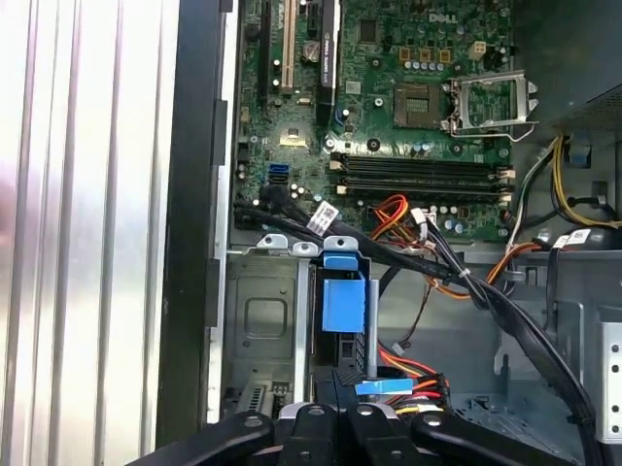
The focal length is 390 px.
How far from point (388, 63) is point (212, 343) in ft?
0.947

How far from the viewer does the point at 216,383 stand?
17.9 cm

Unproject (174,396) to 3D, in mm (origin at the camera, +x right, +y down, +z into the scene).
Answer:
(-60, 71, 171)

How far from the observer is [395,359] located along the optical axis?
0.881ft

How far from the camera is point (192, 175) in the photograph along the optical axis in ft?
0.578

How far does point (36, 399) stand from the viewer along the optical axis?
13.28 inches

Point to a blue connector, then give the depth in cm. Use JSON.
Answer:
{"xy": [380, 386], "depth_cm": 19.1}

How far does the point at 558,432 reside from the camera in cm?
27.6

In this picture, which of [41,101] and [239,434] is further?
[41,101]

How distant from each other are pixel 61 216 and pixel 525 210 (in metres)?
0.416

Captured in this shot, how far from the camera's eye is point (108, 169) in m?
0.349

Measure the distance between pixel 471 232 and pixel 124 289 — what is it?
314 mm

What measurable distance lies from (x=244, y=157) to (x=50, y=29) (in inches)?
8.76

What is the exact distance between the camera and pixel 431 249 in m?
0.286

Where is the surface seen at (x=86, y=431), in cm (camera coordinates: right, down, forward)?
(-19.7, 17.2, 33.7)

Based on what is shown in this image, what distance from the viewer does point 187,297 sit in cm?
17.4

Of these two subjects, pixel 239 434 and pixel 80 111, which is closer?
pixel 239 434

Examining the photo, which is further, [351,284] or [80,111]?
[80,111]
